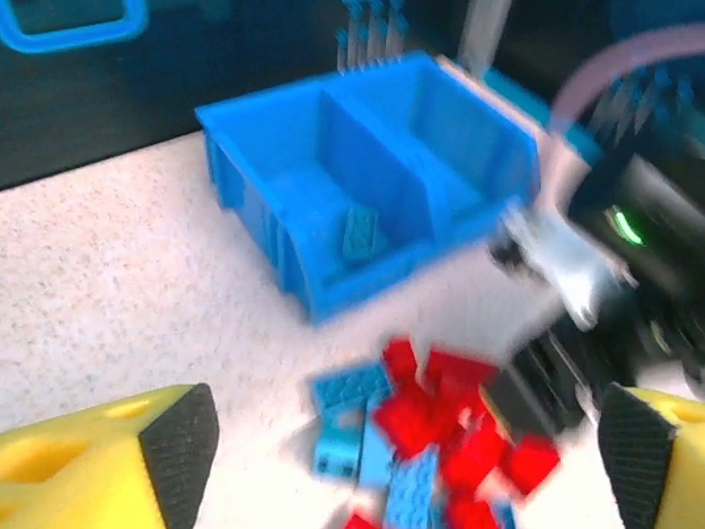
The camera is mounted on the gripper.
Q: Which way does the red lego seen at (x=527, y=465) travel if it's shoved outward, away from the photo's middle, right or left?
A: right
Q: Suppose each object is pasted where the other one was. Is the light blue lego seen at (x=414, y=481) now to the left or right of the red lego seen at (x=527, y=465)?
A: right
